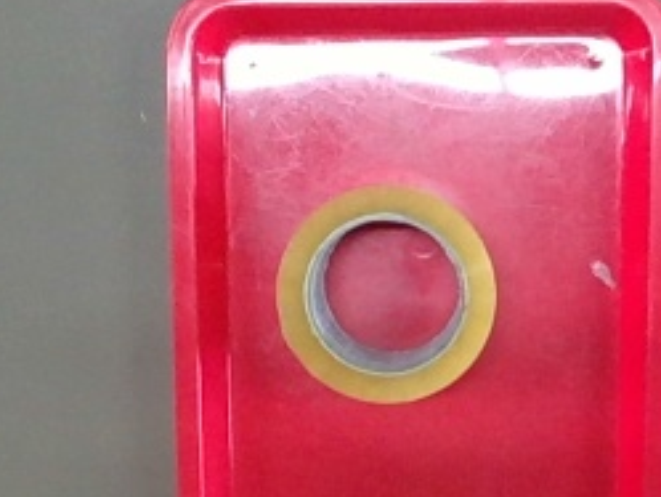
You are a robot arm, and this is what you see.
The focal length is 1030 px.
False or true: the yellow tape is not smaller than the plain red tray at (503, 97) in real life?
false
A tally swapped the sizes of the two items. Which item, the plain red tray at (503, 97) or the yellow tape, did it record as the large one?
the yellow tape
